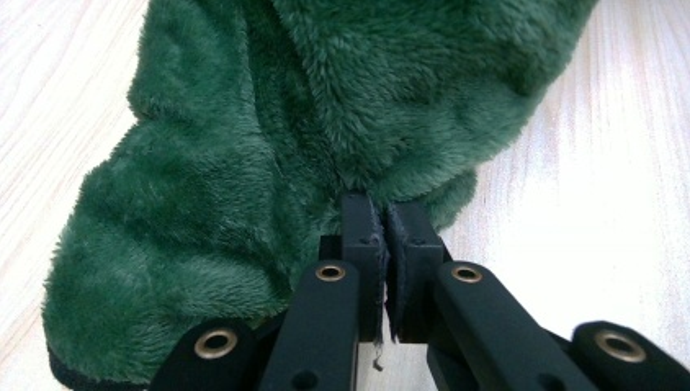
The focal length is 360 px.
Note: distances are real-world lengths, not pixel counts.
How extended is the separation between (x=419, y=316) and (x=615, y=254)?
91 mm

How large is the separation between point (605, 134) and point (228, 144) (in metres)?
0.15

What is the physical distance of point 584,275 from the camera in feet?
0.40

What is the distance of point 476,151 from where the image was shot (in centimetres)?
9.1

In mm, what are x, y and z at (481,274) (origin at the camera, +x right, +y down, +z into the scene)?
(27, 16, 71)

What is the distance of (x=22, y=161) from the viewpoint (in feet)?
0.59

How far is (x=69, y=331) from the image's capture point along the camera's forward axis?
0.09 m

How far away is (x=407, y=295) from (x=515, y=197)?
0.275 ft

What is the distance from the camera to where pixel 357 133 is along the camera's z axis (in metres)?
0.09

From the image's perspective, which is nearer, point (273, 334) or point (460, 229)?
point (273, 334)

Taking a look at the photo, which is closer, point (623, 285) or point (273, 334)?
point (273, 334)

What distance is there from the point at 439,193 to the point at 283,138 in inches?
1.81

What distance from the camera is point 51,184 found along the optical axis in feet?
0.56

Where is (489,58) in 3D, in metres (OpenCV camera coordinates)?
(0.033, -0.031, 0.080)

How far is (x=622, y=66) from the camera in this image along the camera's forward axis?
0.16 meters

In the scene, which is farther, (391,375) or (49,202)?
(49,202)

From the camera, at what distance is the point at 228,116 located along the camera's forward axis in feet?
0.32
